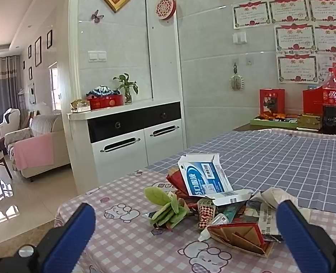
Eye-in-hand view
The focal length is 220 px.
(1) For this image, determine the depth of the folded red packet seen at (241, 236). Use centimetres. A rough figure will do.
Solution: Roughly 29 cm from the viewpoint.
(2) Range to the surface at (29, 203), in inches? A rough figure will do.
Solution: The surface at (29, 203) sits about 77 in away.
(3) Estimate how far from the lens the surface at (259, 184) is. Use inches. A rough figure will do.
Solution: About 20 in.
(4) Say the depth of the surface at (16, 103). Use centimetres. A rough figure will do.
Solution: 494 cm from the camera.
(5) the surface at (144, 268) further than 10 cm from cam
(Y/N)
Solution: Y
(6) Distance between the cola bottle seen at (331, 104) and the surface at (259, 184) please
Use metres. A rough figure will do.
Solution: It's about 0.73 m.
